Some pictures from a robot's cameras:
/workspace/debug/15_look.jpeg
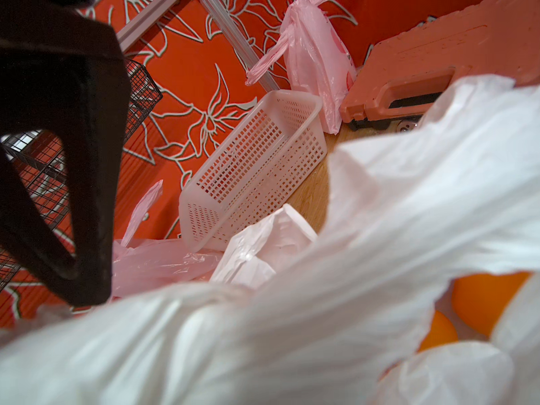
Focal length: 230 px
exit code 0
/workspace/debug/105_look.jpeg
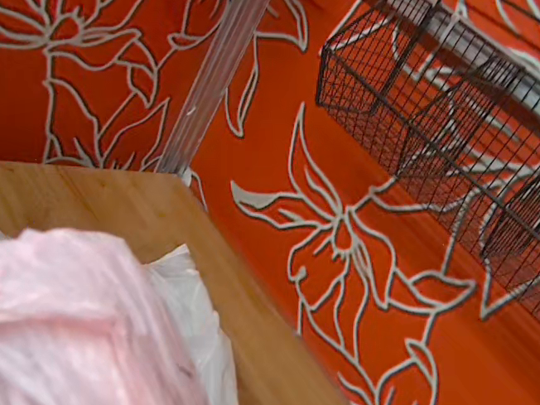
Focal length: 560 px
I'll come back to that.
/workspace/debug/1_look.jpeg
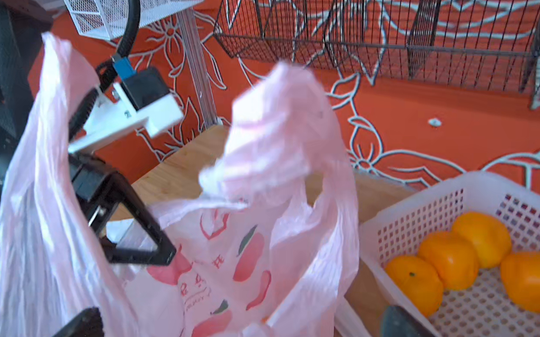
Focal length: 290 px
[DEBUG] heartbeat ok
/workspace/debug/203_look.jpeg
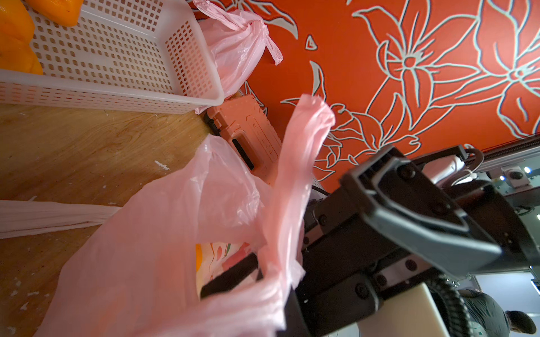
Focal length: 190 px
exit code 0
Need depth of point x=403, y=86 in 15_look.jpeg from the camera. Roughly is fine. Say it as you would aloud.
thirty-five centimetres
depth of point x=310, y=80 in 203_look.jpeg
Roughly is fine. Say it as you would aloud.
sixty-four centimetres
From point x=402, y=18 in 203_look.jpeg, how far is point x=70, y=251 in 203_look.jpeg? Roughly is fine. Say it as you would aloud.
seventy-nine centimetres
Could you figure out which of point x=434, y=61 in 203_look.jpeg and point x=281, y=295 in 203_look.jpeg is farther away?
point x=434, y=61 in 203_look.jpeg
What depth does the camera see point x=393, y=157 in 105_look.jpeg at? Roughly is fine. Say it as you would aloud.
seventy centimetres
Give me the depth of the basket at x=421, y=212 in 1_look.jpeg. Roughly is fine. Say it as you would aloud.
forty-seven centimetres
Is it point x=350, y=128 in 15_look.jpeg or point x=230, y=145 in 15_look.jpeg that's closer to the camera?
point x=350, y=128 in 15_look.jpeg
